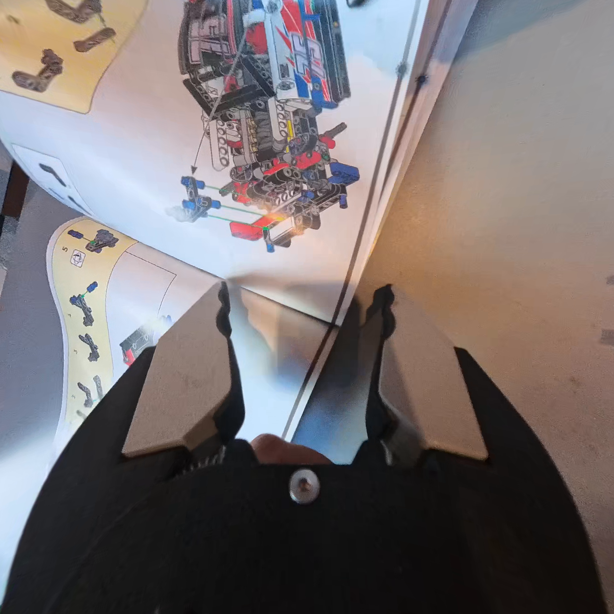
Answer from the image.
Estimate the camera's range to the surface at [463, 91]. 13.2 cm
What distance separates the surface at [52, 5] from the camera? 12.7 cm
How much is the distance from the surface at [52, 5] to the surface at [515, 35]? 22.6 cm
